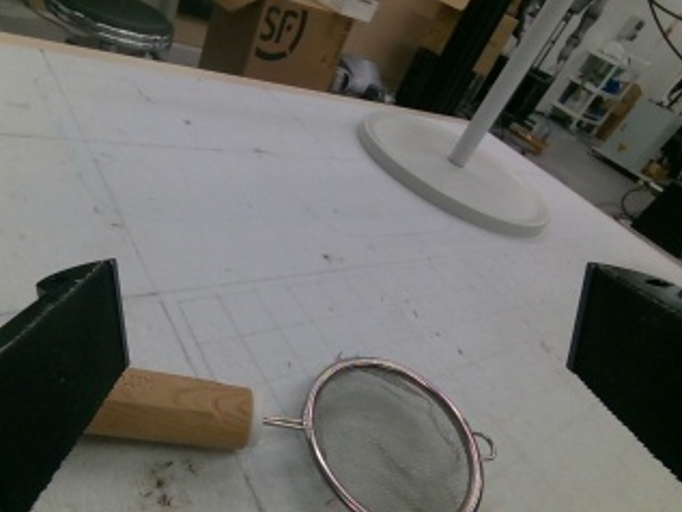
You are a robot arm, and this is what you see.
Need the camera-distance difference: point column 80, row 89 minus the handle at column 168, row 407. (in meters)
Answer: Along the viewing axis, point column 80, row 89 lies beyond the handle at column 168, row 407 by 0.164 m.
Estimate the camera's range to point column 196, row 381. (in meters)
Answer: The range from the camera to point column 196, row 381 is 0.149 m.
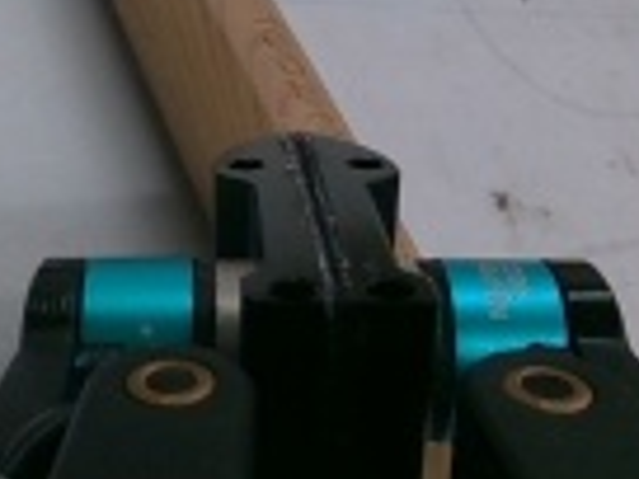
Need the camera-distance difference: the handle at column 190, row 16 minus point column 39, row 345. (in meters)
Answer: Along the viewing axis, the handle at column 190, row 16 lies beyond point column 39, row 345 by 0.033 m.
Estimate the camera's range to point column 481, row 340. (in meters)
Answer: The range from the camera to point column 481, row 340 is 0.084 m.
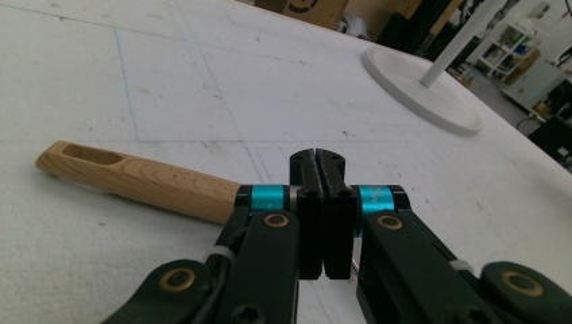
Estimate the camera's range to the wooden handle at column 135, row 178. (in meters)
Answer: The range from the camera to the wooden handle at column 135, row 178 is 0.127 m.
